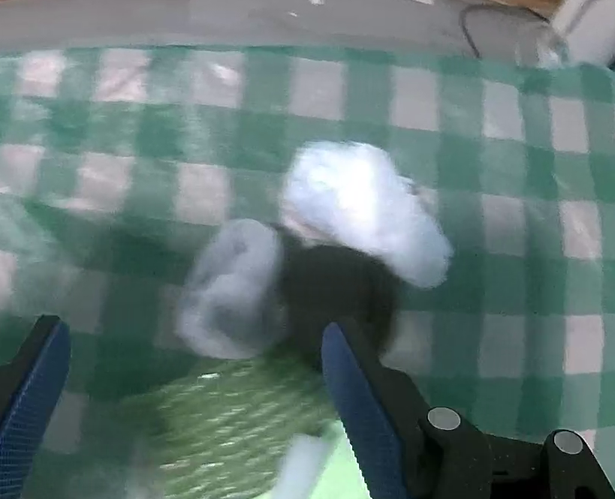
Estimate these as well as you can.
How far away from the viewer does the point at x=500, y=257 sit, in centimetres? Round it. 26 centimetres
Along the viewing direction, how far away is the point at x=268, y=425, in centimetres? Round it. 22 centimetres
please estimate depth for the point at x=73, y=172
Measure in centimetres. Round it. 24 centimetres
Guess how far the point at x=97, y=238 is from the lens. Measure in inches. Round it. 9 inches
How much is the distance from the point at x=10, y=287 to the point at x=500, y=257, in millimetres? 285 millimetres
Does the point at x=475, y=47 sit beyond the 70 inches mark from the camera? no
